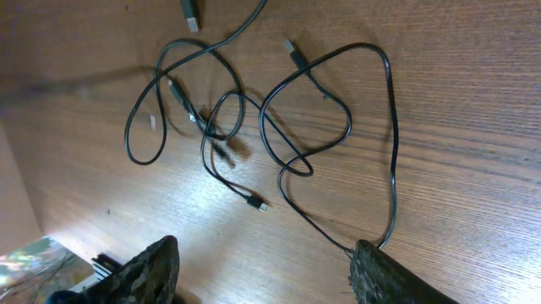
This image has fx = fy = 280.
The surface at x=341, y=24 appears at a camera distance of 21.3cm.
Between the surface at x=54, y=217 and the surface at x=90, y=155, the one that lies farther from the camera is the surface at x=54, y=217.
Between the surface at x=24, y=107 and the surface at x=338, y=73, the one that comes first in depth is the surface at x=338, y=73.
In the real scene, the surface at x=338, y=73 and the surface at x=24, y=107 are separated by 71.4cm, point to point.
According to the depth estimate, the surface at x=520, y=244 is 19.1cm from the camera.
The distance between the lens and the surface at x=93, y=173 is 51.4cm.
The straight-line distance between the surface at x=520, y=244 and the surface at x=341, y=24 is 20.4cm.
